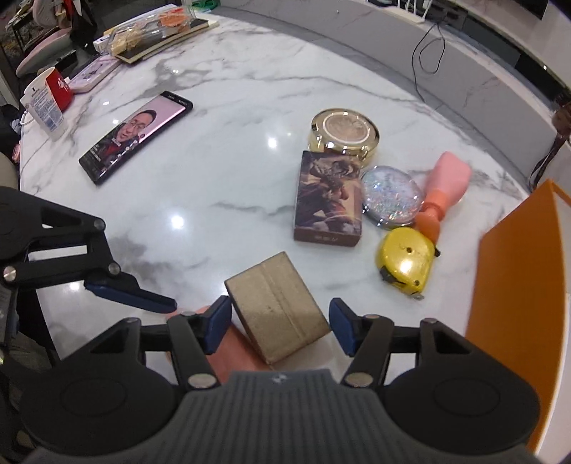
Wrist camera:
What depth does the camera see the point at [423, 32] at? 0.820 m
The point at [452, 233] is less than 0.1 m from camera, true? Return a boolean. false
